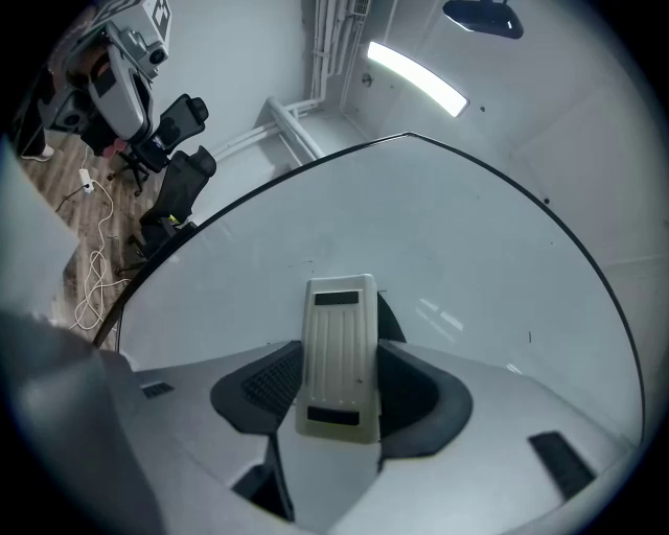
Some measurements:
> Compute the depth of the board at (450, 252) in camera coordinates. (Unit: centimetres) No need to be exact. Write numbers in words.
fifteen centimetres
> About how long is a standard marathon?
A standard marathon is about 42.2 kilometres long.
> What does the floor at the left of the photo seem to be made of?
Wood or wood-look planks
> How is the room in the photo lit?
By a bright ceiling light
> Straight-line distance, the ribbed eraser at (337, 356) to the board at (450, 252) (centimetres)? No need to be exact. Write numbers in words.
fifteen centimetres
> Need the farther of the point at (270, 158) and the point at (263, 191) from the camera.
the point at (270, 158)
> If I'm looking through this camera, how far away is the ribbed eraser at (337, 356) (centimetres)? No need to be exact. Write numbers in words.
nine centimetres
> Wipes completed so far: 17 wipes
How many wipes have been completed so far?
17 wipes have been completed so far.
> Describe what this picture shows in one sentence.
A fisheye view shows dark gripper fingers around a pale ribbed block against a glossy white surface, with office chairs, a white cable and ceiling pipes in the background.
